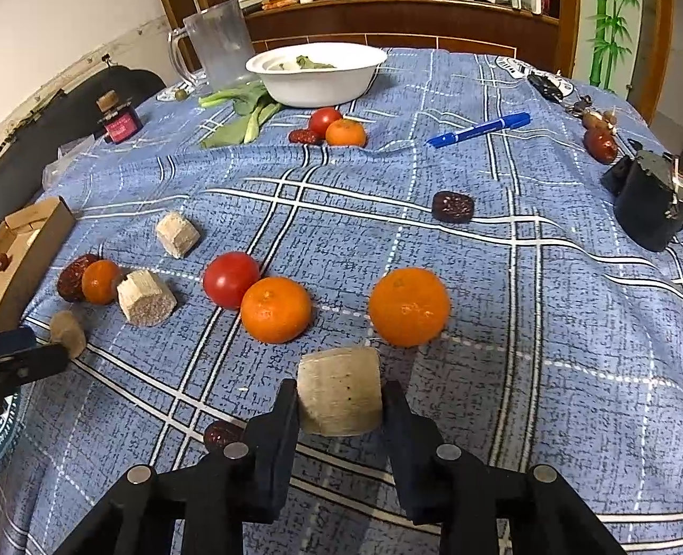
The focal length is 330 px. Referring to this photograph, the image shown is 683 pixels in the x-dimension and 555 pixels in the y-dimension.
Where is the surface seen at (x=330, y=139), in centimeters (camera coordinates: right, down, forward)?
(-0.9, -11.1, 24.5)

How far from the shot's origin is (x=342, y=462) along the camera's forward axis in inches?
4.66

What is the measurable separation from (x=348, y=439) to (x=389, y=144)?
204 millimetres

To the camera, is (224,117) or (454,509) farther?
(224,117)

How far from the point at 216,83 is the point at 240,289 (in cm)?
38.7

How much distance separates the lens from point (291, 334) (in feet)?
0.481

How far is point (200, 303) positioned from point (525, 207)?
202 millimetres

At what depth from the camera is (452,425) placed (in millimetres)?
121

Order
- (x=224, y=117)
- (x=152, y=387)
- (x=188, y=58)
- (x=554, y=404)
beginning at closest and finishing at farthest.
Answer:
(x=554, y=404) < (x=152, y=387) < (x=224, y=117) < (x=188, y=58)

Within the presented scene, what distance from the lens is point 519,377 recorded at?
0.127 meters

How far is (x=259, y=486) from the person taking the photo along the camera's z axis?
6.2 centimetres

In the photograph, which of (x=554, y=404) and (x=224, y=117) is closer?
(x=554, y=404)

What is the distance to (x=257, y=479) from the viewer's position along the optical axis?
0.211 ft

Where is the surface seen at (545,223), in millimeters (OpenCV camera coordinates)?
(118, -34, 162)

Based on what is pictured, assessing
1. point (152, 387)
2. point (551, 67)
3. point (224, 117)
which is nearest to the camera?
point (152, 387)

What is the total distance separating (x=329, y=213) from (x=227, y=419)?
0.139 m

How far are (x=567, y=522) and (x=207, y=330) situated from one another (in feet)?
0.587

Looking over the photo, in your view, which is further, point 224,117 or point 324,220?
point 224,117

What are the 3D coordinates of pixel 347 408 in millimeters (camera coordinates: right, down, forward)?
(2, 43, 102)

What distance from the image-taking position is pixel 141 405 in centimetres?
14.4

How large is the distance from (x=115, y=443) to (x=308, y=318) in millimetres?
132

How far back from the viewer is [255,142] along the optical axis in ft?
0.946

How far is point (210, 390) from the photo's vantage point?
0.480 feet
